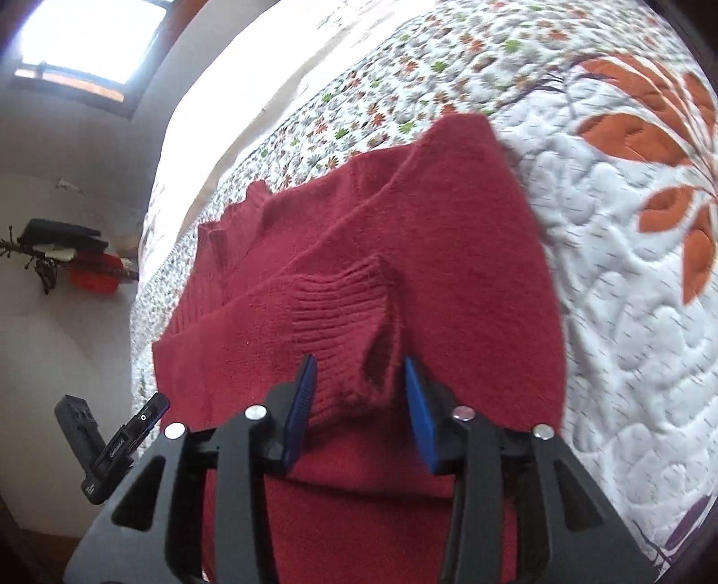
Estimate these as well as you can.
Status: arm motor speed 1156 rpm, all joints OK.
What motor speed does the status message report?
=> The reported arm motor speed is 1156 rpm.
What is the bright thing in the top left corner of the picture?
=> A window
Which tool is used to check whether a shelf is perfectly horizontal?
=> A spirit level
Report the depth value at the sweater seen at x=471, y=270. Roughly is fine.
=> 11cm
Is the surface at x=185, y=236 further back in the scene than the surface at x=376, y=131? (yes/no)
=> yes
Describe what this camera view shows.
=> A dark red knitted garment lies folded on a white quilted bedspread with leaf and flower patterns. A black gripper with blue pads reaches in from the bottom edge. Pale walls and a bright window are visible in the upper left.
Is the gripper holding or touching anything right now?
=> Its open jaws are right at the ribbed cuff of a red garment, but it doesn't clearly have a grip on it.
